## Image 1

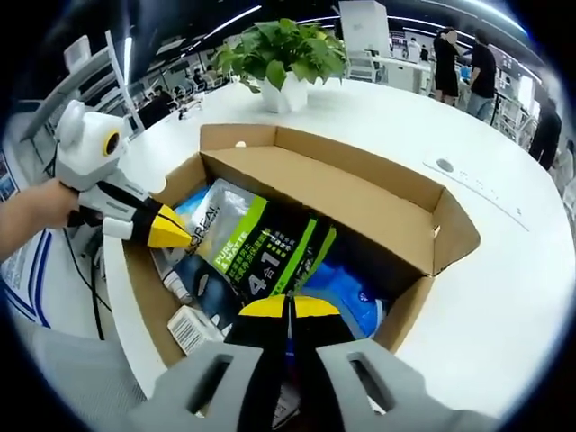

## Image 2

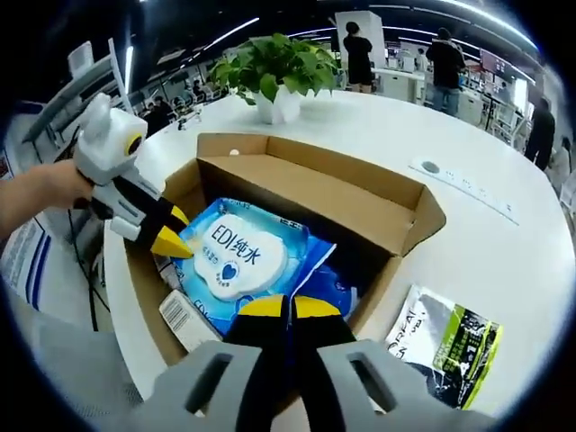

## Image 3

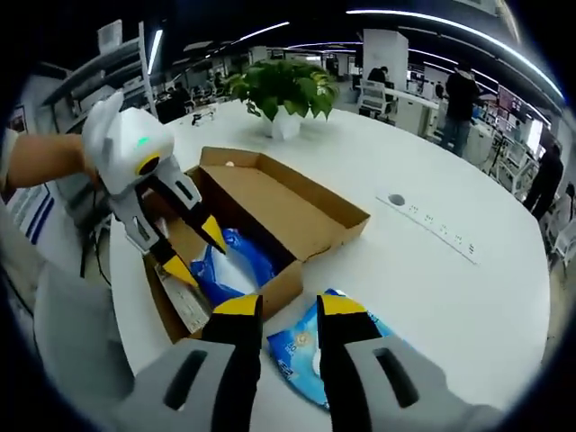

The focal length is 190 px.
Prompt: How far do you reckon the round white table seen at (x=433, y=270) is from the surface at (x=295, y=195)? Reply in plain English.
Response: Straight-line distance, the round white table seen at (x=433, y=270) to the surface at (x=295, y=195): 0.293 m.

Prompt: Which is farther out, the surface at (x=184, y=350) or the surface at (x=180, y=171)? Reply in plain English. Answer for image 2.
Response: When the surface at (x=184, y=350) and the surface at (x=180, y=171) are compared by camera distance, the farther is the surface at (x=180, y=171).

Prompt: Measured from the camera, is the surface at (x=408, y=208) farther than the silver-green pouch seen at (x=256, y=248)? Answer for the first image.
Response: yes

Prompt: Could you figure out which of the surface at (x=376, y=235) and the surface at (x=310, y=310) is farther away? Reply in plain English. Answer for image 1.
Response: Between the surface at (x=376, y=235) and the surface at (x=310, y=310), the more distant from the lens is the surface at (x=376, y=235).

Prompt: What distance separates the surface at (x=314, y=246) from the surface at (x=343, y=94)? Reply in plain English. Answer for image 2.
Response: In the real scene, the surface at (x=314, y=246) and the surface at (x=343, y=94) are separated by 0.902 m, point to point.

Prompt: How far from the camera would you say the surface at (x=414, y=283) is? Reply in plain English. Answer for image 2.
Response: Measured from the camera, the surface at (x=414, y=283) is 0.164 m away.

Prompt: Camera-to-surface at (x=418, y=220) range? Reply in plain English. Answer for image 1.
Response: Relative to the camera, the surface at (x=418, y=220) sits at a depth of 0.162 m.

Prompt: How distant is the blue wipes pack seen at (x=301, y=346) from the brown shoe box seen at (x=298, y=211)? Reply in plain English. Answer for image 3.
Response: Between the brown shoe box seen at (x=298, y=211) and the blue wipes pack seen at (x=301, y=346), the distance is 0.201 m.

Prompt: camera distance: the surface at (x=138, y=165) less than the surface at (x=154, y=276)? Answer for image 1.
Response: no

